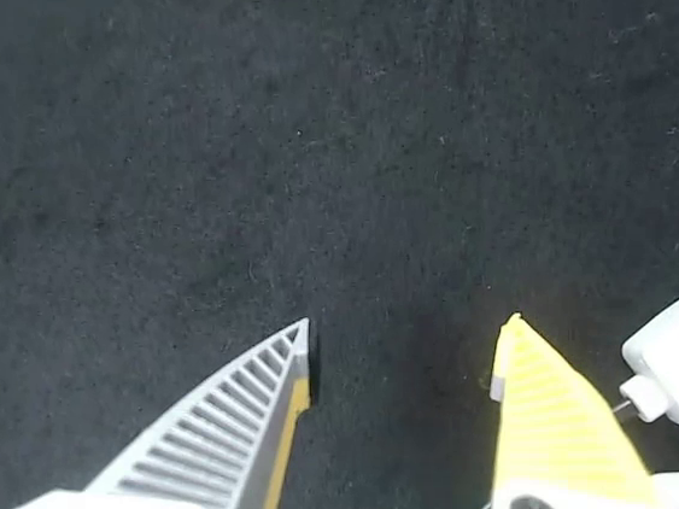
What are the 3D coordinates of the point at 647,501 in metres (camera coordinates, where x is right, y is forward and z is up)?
(0.042, 0.074, -0.033)

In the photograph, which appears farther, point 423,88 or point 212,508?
point 423,88

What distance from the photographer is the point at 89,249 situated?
178mm

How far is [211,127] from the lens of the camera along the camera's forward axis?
0.182 metres

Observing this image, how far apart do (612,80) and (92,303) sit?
17.9 cm

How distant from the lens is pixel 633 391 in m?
0.151

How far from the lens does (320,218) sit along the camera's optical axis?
0.569 ft

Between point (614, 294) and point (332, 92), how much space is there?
4.23 inches

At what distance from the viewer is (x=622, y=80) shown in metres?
0.173

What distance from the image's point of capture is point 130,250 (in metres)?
0.177

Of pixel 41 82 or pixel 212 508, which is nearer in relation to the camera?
pixel 212 508

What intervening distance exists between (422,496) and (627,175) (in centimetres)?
11.4

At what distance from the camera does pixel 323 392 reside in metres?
0.164

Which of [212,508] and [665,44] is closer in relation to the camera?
[212,508]

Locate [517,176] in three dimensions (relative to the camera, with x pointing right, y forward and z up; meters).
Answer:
(0.056, 0.171, 0.024)

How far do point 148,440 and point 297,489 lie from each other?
8.4 cm

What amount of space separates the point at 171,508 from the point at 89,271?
0.400 ft

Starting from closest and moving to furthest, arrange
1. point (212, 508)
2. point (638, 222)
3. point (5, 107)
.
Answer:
point (212, 508)
point (638, 222)
point (5, 107)

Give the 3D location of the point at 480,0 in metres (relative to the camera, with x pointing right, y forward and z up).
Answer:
(0.046, 0.181, 0.084)

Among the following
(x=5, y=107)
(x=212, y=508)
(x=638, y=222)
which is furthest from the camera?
(x=5, y=107)

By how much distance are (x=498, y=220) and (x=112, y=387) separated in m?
0.129

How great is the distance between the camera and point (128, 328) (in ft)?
0.565

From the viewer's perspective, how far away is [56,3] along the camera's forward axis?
19.3 centimetres
